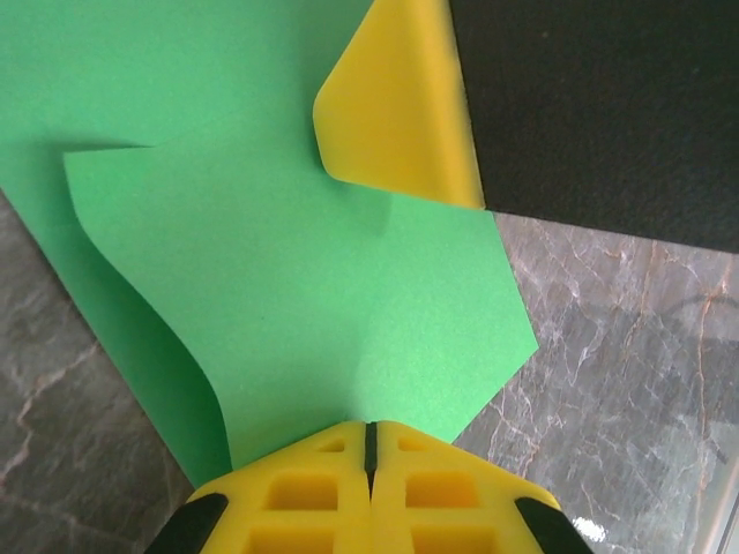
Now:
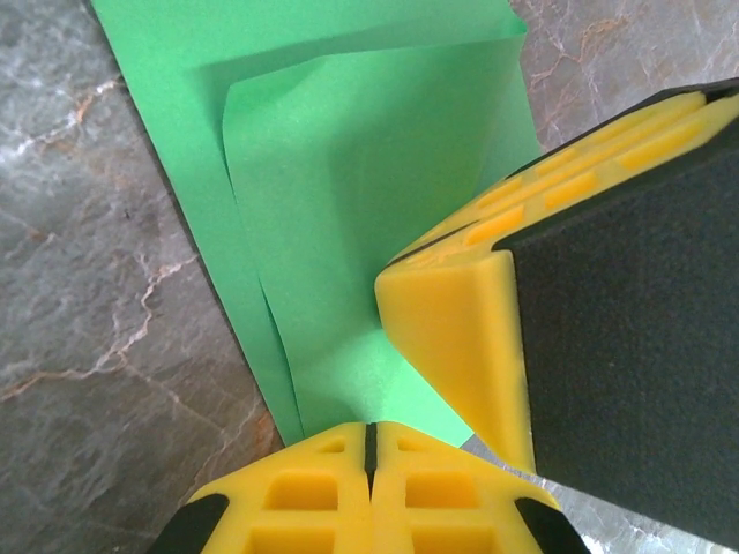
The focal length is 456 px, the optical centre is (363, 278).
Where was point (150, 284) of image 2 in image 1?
[27, 399]
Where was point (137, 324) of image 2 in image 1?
[15, 447]
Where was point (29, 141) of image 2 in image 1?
out of view
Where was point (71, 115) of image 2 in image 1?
out of view
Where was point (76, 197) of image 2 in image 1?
out of view
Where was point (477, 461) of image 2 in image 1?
on the gripper
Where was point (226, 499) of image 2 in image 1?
on the gripper
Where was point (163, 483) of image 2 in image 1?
out of view
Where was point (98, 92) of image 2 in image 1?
out of view
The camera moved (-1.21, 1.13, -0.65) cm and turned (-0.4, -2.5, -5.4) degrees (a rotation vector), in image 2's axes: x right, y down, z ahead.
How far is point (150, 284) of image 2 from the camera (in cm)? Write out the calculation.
In image 1: (27, 399)
Lens distortion: small
Without the rotation = (27, 399) rotated by (0.4, 2.5, 5.4) degrees = (48, 362)
Shift in x = 48 − 150 = -102 px
Pixels from centre = 48 − 363 = -315 px
Depth = (focal length × move right − pixels from centre × move ahead) / shift = (456 × (-1.21) − (-315) × (-0.65)) / (-102) = (-551.76 − 204.75) / (-102) = -756.51 / (-102) = 7.4 cm
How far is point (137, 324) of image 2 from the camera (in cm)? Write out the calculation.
In image 1: (15, 447)
Lens distortion: small
Without the rotation = (15, 447) rotated by (0.4, 2.5, 5.4) degrees = (33, 407)
Shift in x = 33 − 137 = -104 px
Pixels from centre = 33 − 363 = -330 px
Depth = (focal length × move right − pixels from centre × move ahead) / shift = (456 × (-1.21) − (-330) × (-0.65)) / (-104) = (-551.76 − 214.5) / (-104) = -766.26 / (-104) = 7.4 cm
